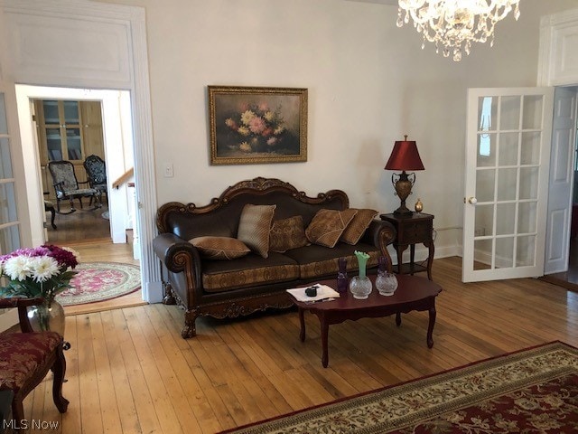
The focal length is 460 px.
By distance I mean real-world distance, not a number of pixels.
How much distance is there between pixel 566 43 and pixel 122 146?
5704 millimetres

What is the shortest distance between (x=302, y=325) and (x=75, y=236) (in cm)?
506

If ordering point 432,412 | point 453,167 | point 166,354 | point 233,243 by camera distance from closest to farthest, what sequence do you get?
point 432,412, point 166,354, point 233,243, point 453,167

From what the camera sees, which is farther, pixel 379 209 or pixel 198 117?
pixel 379 209

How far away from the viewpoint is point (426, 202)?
533 centimetres

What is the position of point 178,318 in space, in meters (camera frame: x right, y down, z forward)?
(-0.92, 0.84, 3.81)

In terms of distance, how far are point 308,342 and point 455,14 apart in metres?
2.37

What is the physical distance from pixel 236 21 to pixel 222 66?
1.39 feet

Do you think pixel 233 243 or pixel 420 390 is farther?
pixel 233 243

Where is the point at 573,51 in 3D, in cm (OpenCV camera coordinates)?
(267, -154, 430)

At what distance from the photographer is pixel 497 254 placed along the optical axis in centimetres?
482

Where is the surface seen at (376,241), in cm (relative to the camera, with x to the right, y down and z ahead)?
(79, 23, 419)

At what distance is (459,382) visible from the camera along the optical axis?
8.95 ft

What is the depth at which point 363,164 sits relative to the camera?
495 cm

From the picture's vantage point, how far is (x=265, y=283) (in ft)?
12.0

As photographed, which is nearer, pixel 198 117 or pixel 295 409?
pixel 295 409

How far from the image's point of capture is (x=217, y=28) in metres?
4.11

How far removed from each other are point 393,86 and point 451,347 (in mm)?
2913

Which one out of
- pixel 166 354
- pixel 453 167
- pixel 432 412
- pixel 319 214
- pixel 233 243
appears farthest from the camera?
pixel 453 167

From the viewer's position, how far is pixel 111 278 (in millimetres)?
4934

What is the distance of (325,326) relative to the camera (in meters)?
2.88

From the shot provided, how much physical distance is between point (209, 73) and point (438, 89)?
2.63 meters

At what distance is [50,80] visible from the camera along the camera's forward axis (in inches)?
143
